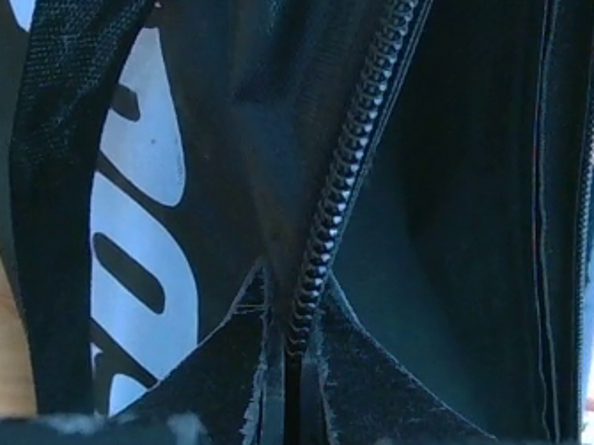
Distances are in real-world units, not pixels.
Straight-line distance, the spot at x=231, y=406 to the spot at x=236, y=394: 0.3cm.
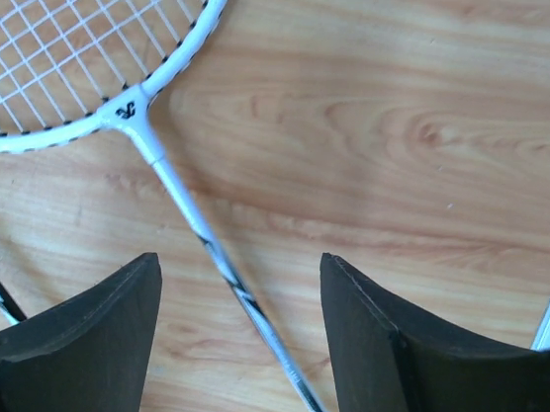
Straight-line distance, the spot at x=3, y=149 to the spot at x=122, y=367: 12.1cm.
